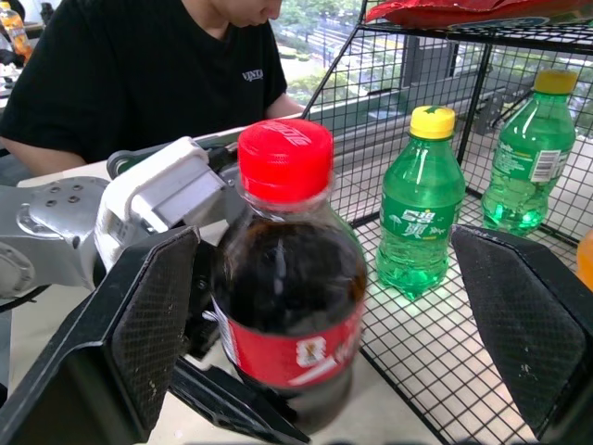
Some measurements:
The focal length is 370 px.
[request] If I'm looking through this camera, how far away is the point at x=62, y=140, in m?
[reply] It's about 0.577m away.
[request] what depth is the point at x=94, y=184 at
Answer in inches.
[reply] Roughly 8.7in.
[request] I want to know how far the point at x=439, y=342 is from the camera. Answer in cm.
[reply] 27.9cm.
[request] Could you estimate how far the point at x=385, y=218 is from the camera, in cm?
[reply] Approximately 29.3cm.
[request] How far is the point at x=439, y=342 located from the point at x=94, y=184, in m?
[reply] Roughly 0.267m in a straight line.
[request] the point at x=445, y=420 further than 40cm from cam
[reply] Nope
